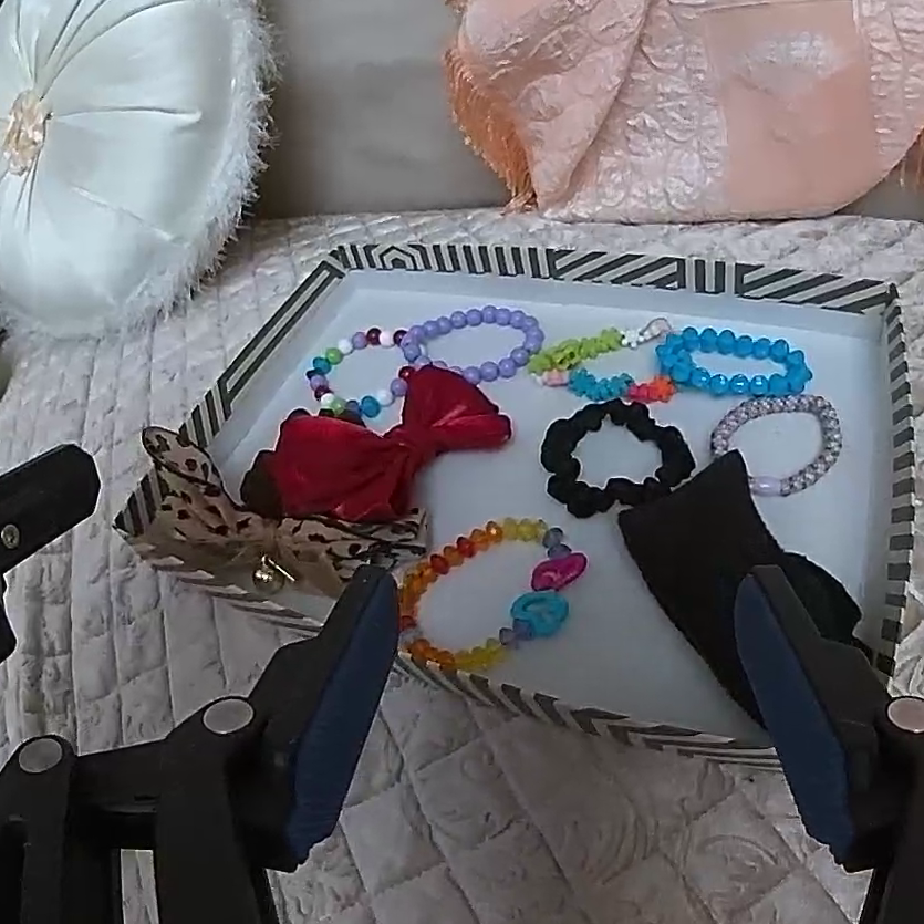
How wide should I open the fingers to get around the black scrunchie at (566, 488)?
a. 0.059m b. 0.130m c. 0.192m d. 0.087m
a
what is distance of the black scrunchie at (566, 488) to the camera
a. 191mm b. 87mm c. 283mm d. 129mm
c
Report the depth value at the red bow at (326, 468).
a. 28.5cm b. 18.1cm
a
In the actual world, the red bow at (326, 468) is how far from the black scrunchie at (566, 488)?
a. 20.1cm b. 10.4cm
b
